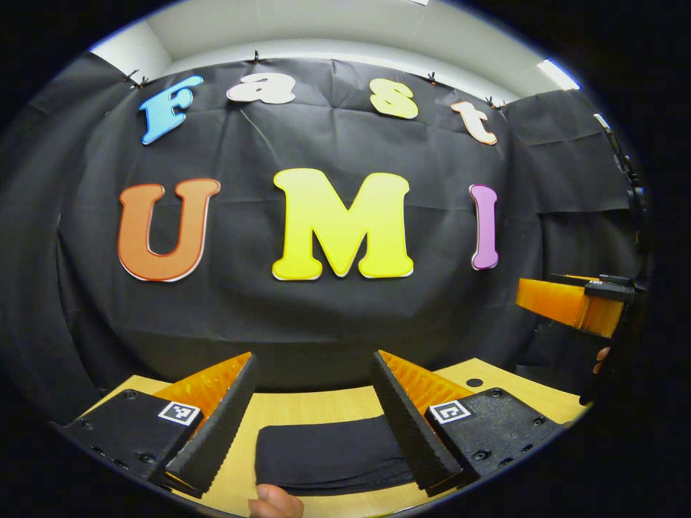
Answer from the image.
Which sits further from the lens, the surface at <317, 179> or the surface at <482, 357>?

The surface at <482, 357>

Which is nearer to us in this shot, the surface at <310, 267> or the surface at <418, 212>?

The surface at <310, 267>

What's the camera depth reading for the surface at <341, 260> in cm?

52.0 centimetres

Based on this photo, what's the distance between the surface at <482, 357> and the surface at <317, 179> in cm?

93.0 centimetres

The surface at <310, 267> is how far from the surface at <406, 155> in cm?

42.6 centimetres

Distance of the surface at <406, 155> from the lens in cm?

55.8 centimetres

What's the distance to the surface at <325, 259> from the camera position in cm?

51.4 centimetres

